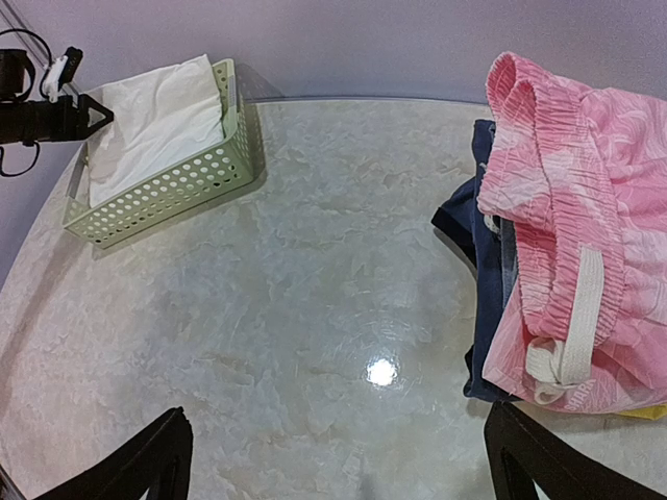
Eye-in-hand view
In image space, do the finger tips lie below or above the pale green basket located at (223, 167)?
below
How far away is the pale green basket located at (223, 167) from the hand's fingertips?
36.5 cm
